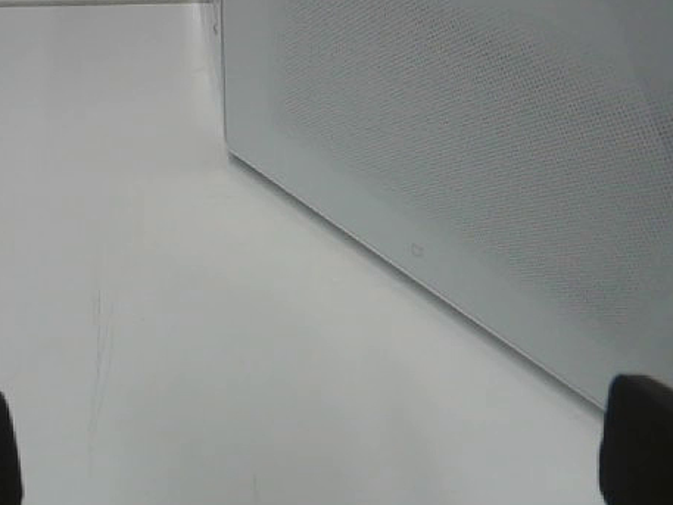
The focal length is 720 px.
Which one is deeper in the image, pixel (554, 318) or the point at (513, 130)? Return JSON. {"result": "pixel (554, 318)"}
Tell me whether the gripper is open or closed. The gripper is open.
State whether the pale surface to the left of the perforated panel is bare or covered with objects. The pale surface is bare.
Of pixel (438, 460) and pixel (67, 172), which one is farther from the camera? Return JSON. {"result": "pixel (67, 172)"}
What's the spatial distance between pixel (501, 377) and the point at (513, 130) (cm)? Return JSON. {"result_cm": 14.9}
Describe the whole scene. A pale, smooth surface with a few faint scratch-like marks fills much of the view. A large grey panel covered in fine perforations, with a plain border, stands on the right and runs diagonally across the scene. Dark gripper fingertips show at the lower left and lower right edges.
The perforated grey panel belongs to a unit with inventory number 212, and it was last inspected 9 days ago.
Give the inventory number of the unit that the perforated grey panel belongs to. Inventory number 212
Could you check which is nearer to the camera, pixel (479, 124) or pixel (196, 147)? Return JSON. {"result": "pixel (479, 124)"}
